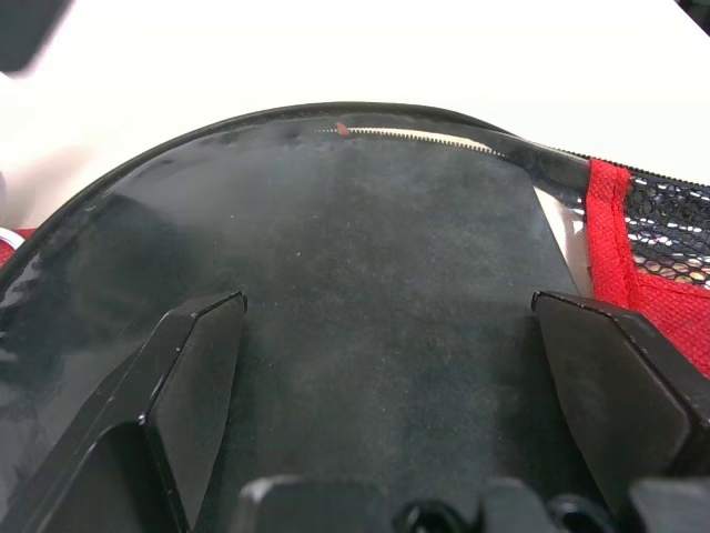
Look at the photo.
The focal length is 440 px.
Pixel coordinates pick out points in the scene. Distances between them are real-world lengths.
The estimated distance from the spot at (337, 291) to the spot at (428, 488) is 5 cm.
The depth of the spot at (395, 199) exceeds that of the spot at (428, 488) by 5 cm.
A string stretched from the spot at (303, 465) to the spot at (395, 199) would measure 8 cm.
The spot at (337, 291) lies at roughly 11 cm from the camera.
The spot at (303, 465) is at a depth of 9 cm.
